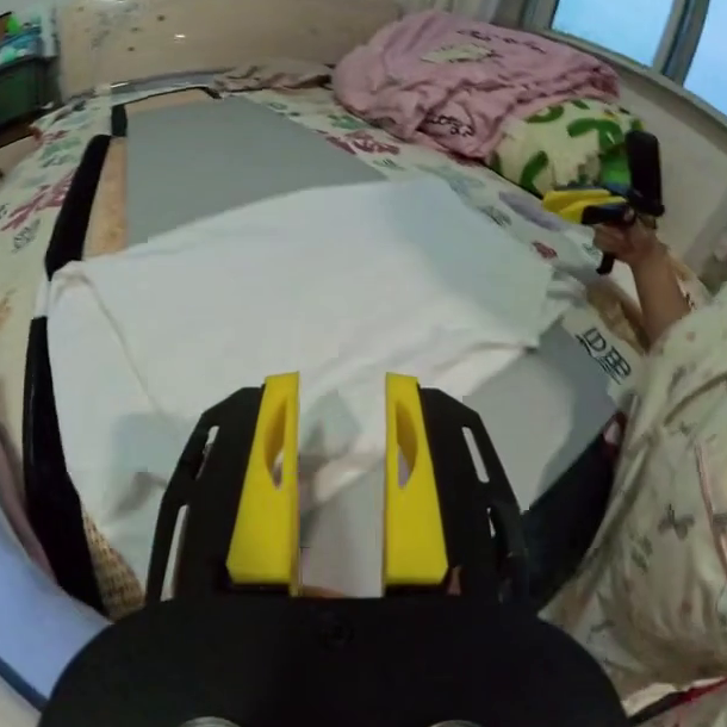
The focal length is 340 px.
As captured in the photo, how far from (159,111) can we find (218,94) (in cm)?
30.2

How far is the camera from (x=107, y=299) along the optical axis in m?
0.277

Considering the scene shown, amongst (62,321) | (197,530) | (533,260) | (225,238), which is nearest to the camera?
(197,530)

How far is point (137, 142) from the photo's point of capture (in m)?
0.596

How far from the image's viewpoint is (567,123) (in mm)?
639

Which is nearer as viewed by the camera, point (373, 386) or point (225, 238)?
point (373, 386)

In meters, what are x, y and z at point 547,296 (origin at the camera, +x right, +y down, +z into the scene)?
(0.266, -0.097, 0.440)

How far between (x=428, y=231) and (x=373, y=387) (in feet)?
0.918

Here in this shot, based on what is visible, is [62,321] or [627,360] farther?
[627,360]

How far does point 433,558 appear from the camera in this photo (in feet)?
0.209

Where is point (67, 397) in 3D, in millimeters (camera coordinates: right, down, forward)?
(-254, 29, 218)

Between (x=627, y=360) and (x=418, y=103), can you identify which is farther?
(x=418, y=103)

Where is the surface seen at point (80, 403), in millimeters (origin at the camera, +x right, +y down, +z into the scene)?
(-237, 33, 218)

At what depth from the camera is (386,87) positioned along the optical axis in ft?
2.754

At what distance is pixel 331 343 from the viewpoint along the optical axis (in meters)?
0.303

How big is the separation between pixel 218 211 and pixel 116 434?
0.333 m

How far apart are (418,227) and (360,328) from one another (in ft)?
0.743

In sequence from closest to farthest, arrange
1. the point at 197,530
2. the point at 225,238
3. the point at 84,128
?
the point at 197,530, the point at 225,238, the point at 84,128

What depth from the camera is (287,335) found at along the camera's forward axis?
299 mm

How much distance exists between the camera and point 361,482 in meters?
0.241

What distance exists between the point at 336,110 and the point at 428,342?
1062mm

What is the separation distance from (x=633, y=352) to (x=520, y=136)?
637mm

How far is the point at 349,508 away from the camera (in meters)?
0.227
